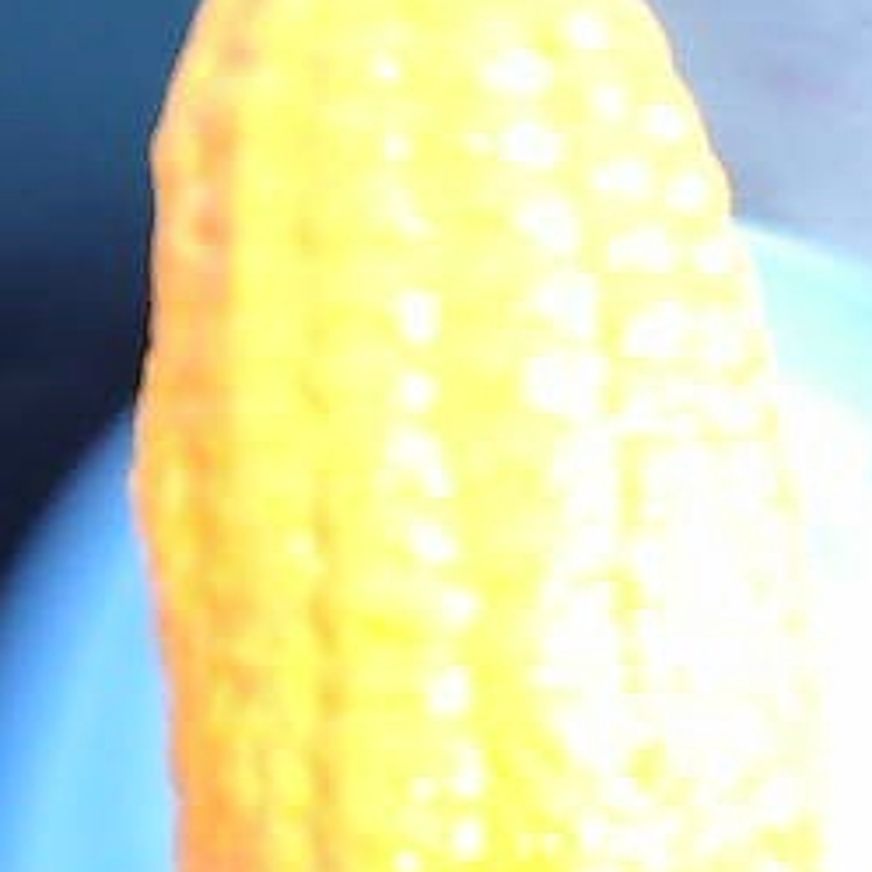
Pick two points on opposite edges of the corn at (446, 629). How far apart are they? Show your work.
Physical span ≈ 3.8 cm
Edge pixels: (164, 651), (807, 603)
Apparent span = √((807 - 164)² + (651 - 603)²) = 645 px
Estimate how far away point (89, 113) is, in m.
0.327
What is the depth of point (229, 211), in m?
0.092
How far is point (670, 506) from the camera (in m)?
0.089
